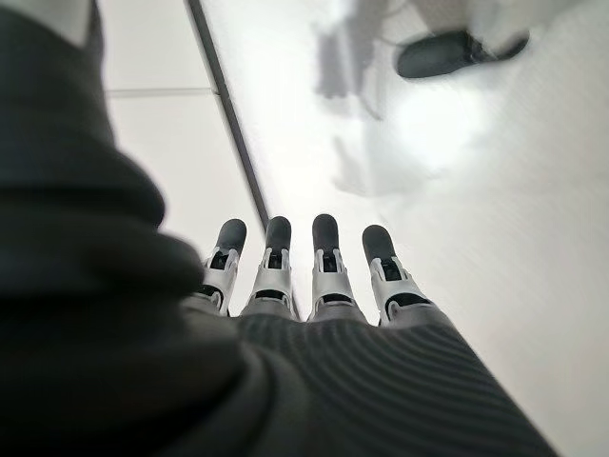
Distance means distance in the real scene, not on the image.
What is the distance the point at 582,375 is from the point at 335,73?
0.772m

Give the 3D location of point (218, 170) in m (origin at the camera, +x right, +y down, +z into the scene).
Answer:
(-0.107, -0.101, 0.489)

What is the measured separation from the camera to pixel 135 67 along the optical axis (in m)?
0.361

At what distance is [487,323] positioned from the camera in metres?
0.577

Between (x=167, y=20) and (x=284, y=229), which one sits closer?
(x=284, y=229)

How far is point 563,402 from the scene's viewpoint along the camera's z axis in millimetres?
584

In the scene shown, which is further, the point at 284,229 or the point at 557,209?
the point at 557,209

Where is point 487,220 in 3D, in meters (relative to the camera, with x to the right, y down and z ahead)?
(0.372, -0.016, 0.508)

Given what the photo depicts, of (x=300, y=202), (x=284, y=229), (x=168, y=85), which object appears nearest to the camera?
(x=284, y=229)

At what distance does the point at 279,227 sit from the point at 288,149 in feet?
1.595

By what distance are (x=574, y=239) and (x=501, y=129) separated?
23.0 centimetres

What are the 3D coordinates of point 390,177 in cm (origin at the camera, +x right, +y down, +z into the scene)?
(21.1, -9.9, 54.1)

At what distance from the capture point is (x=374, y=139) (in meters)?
0.525

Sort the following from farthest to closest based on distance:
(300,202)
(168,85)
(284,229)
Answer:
(300,202), (168,85), (284,229)

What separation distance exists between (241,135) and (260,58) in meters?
0.145

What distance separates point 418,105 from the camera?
480 millimetres

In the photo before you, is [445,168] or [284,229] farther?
[445,168]

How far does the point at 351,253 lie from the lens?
2.060 feet

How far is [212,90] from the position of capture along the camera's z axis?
1.620ft

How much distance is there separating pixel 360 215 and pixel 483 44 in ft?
1.083

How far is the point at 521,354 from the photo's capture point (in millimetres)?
576

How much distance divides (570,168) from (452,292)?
0.287 m

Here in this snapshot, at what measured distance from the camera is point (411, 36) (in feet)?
1.457
